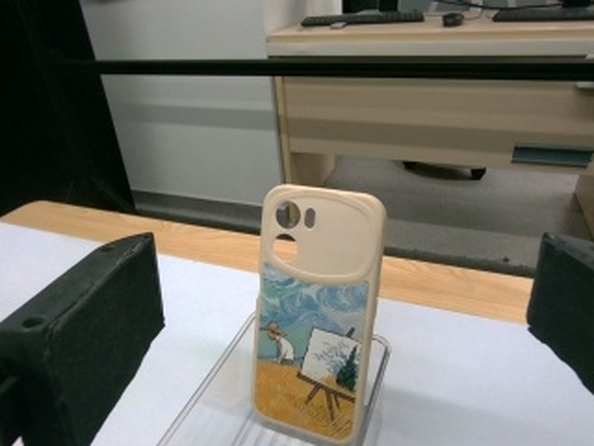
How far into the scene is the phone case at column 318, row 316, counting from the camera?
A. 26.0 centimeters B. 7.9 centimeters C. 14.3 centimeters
A
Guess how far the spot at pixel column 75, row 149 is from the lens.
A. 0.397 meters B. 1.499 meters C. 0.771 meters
B
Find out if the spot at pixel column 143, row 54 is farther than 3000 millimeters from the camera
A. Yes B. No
B
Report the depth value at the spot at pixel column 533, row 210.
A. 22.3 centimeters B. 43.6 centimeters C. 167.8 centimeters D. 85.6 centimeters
C
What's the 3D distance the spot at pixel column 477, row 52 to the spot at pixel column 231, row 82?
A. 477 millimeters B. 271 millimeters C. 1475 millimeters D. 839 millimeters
D
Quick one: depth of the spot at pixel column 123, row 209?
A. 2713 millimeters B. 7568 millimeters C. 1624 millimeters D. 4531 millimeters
C
